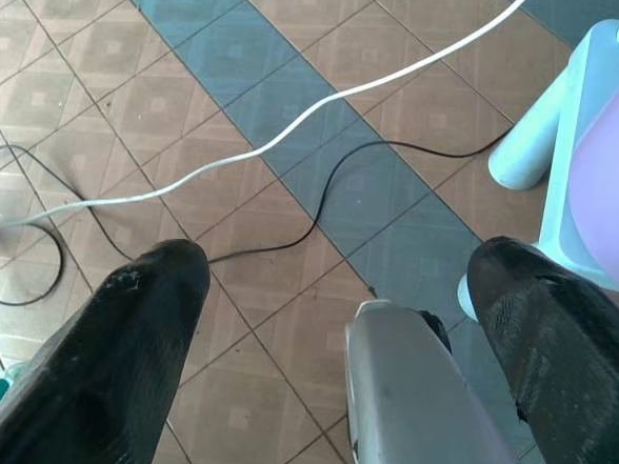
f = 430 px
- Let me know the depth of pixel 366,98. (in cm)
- 83.3 cm, roughly.
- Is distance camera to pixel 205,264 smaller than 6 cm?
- No.
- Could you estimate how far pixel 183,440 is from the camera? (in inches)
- 26.9 in.
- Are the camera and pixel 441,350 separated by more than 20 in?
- No.
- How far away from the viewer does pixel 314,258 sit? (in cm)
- It's about 74.8 cm away.
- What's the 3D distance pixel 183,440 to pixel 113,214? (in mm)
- Around 434 mm.
